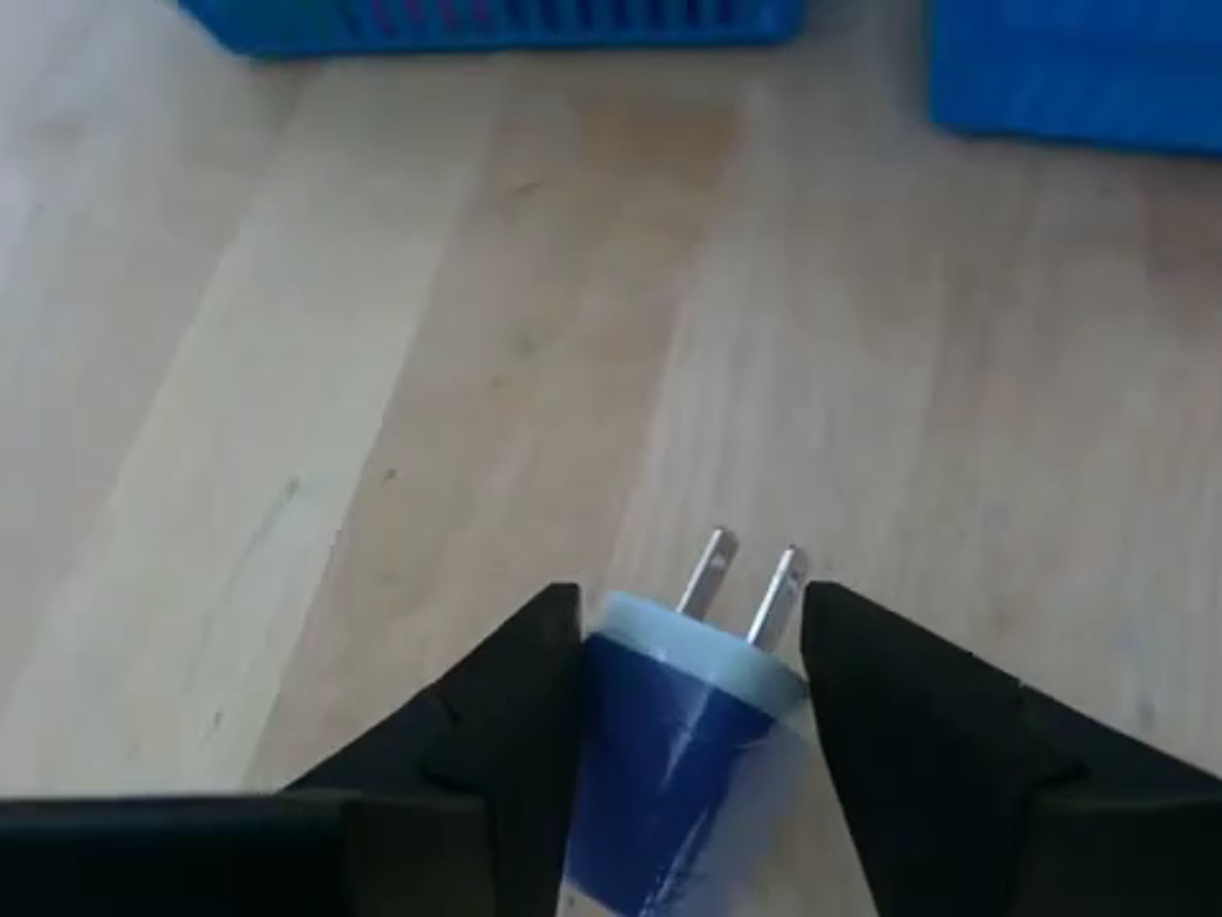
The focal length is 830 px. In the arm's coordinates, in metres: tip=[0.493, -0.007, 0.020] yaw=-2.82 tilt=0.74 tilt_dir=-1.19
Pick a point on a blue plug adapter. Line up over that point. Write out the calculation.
Blue plug adapter: at (668, 727)
Going straight down, the gripper lands at: (689, 611)
Gap right in the image ≈ -0.003 m
Gap up in the image ≈ -0.015 m
Image right, in the arm's axes = (cos(yaw), sin(yaw)) = (cos(-2.82), sin(-2.82)) = (-0.949, -0.316)
Image up, in the arm's axes = (-sin(yaw), cos(yaw)) = (0.316, -0.949)
Move = gap right × image right + gap up × image up = -0.003 × (-0.949, -0.316) + (-0.015) × (0.316, -0.949) = (-0.002, 0.015) m
New position = tip + move = (0.493, -0.007) + (-0.002, 0.015) = (0.491, 0.008) m
Distance to move = √((-0.002)² + 0.015²) = 0.015 m
Lined up before the move (within 0.02 m)? 0.015 < 0.02, so yes
